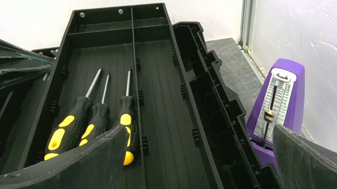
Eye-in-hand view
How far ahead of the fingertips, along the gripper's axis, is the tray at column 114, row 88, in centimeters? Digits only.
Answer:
12
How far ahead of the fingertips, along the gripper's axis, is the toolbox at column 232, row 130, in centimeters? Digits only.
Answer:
8
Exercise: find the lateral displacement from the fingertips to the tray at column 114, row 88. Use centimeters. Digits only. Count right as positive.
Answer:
-11
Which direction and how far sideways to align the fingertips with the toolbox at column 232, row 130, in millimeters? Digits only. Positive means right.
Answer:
38
